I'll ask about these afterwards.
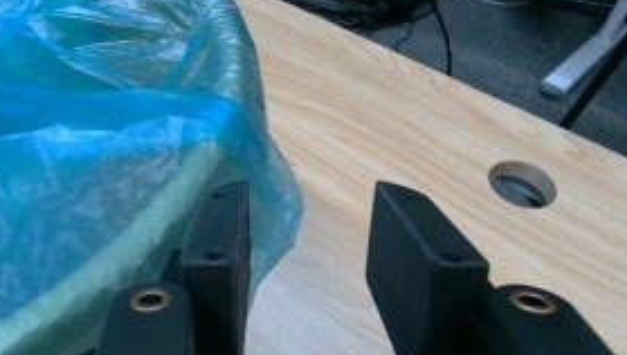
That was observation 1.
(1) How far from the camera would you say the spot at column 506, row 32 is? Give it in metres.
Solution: The image puts the spot at column 506, row 32 at a depth of 1.71 m.
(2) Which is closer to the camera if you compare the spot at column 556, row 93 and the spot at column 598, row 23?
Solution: Of the spot at column 556, row 93 and the spot at column 598, row 23, the one in front from the camera's view is the spot at column 556, row 93.
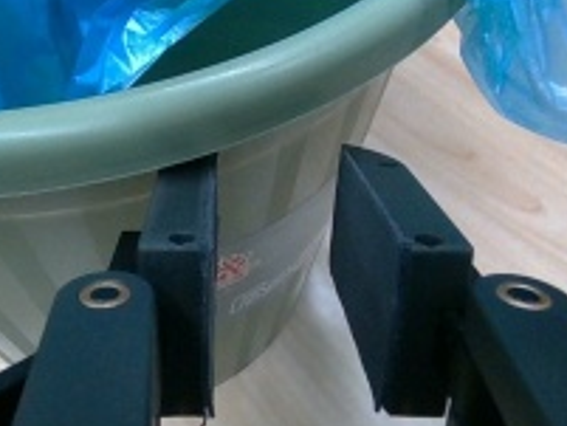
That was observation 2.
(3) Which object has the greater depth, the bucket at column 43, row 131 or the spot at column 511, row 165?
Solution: Between the bucket at column 43, row 131 and the spot at column 511, row 165, the greater distance from the camera belongs to the spot at column 511, row 165.
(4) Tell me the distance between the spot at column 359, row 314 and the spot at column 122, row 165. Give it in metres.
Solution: In the real scene, the spot at column 359, row 314 and the spot at column 122, row 165 are separated by 0.04 m, point to point.
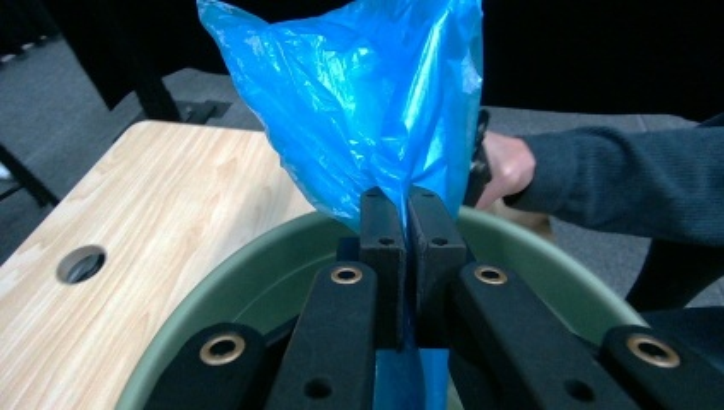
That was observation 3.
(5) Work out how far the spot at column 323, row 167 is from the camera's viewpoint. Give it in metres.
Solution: Measured from the camera, the spot at column 323, row 167 is 0.14 m away.
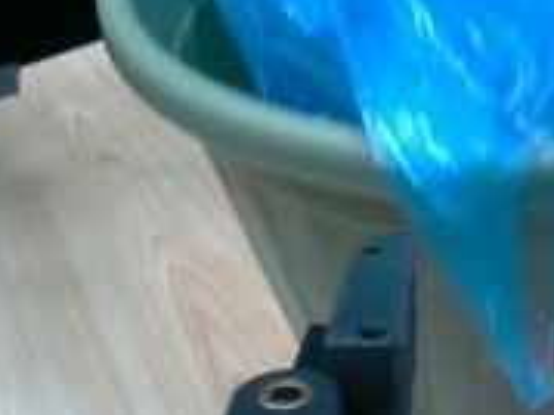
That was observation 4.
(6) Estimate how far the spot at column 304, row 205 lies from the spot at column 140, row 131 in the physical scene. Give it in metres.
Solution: Measured point to point, the spot at column 140, row 131 and the spot at column 304, row 205 are 0.35 m apart.
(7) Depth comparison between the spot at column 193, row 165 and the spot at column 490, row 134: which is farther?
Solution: Seen from the camera, of the spot at column 193, row 165 and the spot at column 490, row 134 the further one is the spot at column 193, row 165.
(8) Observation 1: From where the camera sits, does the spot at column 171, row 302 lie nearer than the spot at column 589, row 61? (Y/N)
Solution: Y.
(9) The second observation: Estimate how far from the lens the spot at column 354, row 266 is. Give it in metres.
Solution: The distance from the camera to the spot at column 354, row 266 is 0.10 m.
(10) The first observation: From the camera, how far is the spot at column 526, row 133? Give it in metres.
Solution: The distance from the camera to the spot at column 526, row 133 is 0.44 m.
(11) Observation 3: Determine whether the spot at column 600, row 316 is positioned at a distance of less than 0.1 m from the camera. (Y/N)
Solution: N.
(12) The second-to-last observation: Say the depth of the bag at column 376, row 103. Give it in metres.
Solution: Looking through the camera, the bag at column 376, row 103 is about 0.14 m away.
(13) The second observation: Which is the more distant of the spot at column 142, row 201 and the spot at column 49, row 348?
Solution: Comparing the spot at column 142, row 201 with the spot at column 49, row 348, the object at greater depth is the spot at column 142, row 201.
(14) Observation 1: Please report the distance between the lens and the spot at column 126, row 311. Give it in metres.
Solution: The estimated depth of the spot at column 126, row 311 from the camera is 0.06 m.
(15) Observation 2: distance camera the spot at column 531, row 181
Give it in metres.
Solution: The distance from the camera to the spot at column 531, row 181 is 0.33 m.
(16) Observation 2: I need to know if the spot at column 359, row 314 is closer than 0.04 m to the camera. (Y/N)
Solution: N.
